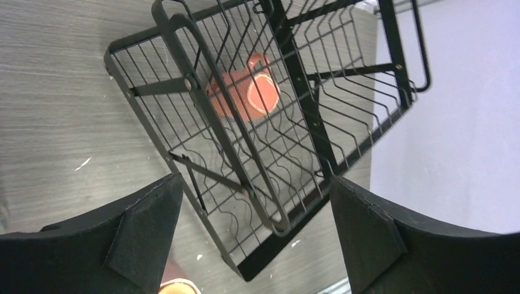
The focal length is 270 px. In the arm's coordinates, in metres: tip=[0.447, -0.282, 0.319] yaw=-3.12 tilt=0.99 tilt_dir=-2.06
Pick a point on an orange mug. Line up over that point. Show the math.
Orange mug: pixel (255, 91)
Spot straight below the gripper: (137, 152)
Error right in the picture ≈ 0.114 m
Error up in the picture ≈ 0.082 m
Picture right, in the arm's axes = (cos(yaw), sin(yaw)) = (cos(-3.12), sin(-3.12)) = (-1.000, -0.022)
Picture up, in the arm's axes = (-sin(yaw), cos(yaw)) = (0.022, -1.000)
Move = error right * picture right + error up * picture up = 0.114 * (-1.000, -0.022) + 0.082 * (0.022, -1.000) = (-0.112, -0.085) m
New position = tip + move = (0.447, -0.282) + (-0.112, -0.085) = (0.335, -0.367) m
Distance to move = sqrt((-0.112)^2 + (-0.085)^2) = 0.141 m
Lined up before moving (within 0.02 m)? 0.141 >= 0.02, so no
